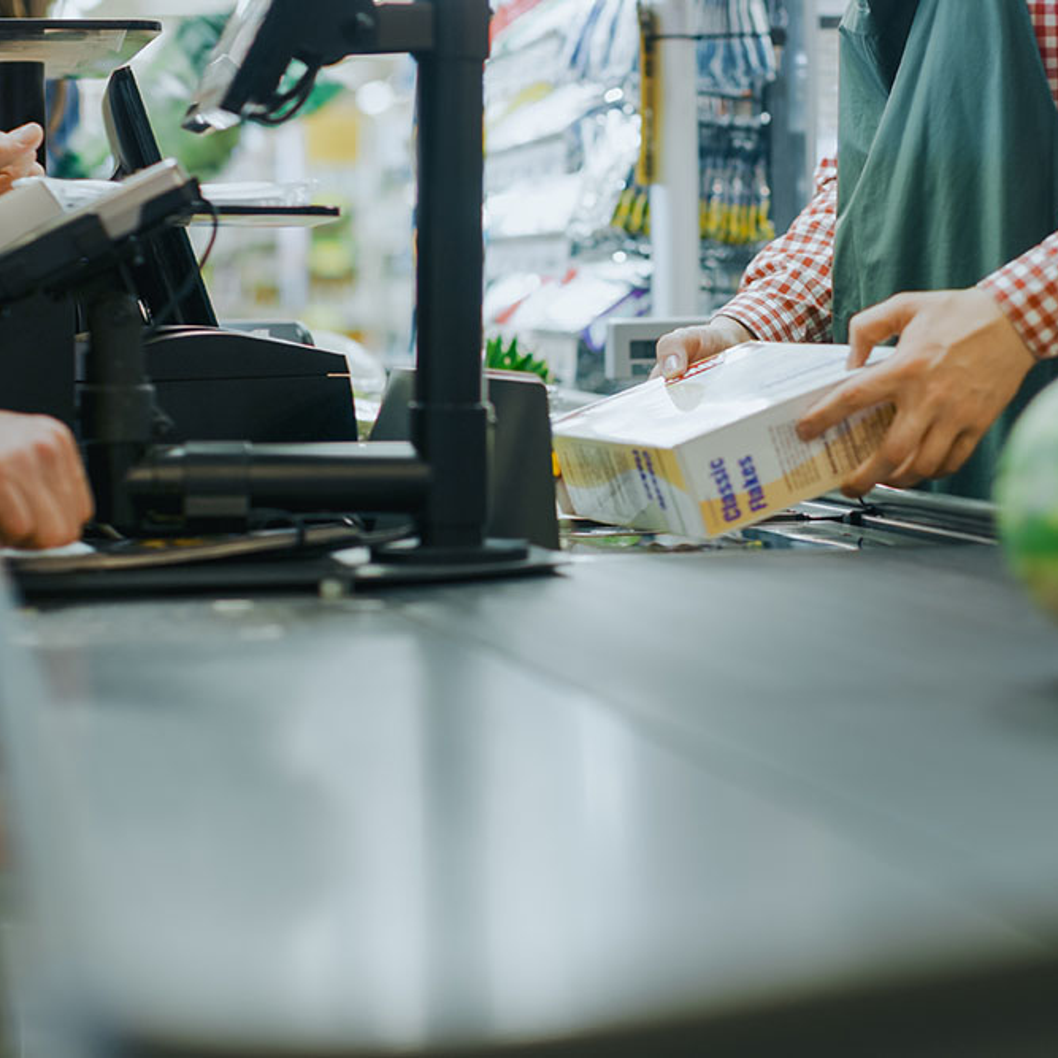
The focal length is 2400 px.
Check whether the spot at [99, 260] lies at a greater depth than the spot at [576, 901].
A. No
B. Yes
=> B
Range to the white cardboard box?
A. 386 centimetres
B. 782 centimetres
C. 94 centimetres
D. 191 centimetres
=> D
the spot at [346, 893] further than 50 centimetres from cam
A. No
B. Yes
=> B
